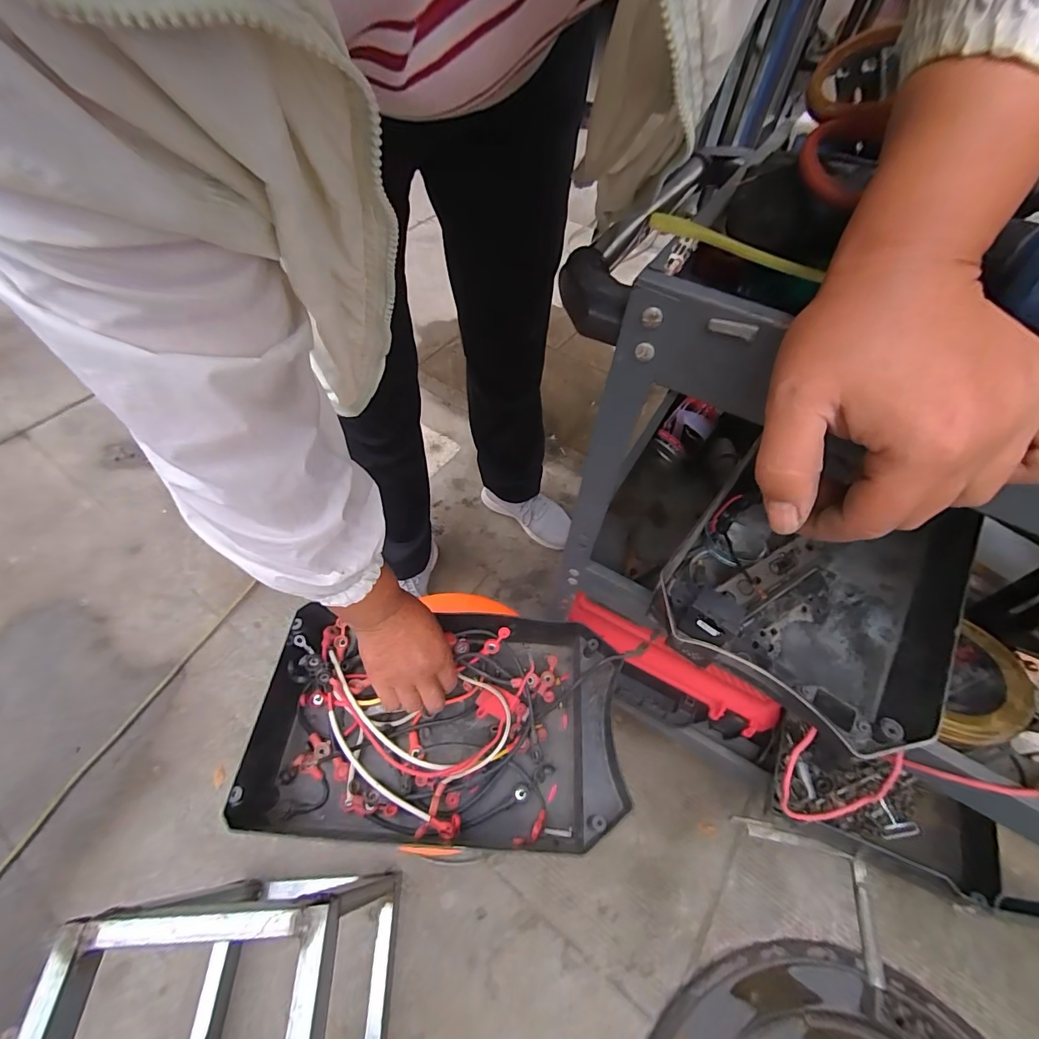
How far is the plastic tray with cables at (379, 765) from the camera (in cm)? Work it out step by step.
Edges: (229, 789), (631, 808)
Real size ≈ 43.7 cm
Size in the image = √((631 − 229)² + (808 − 789)²) = 402 px
Focal length ≈ 440 px
Depth = focal length × real size ÷ size in the image = 440 × 43.7 ÷ 402 = 47.8 cm
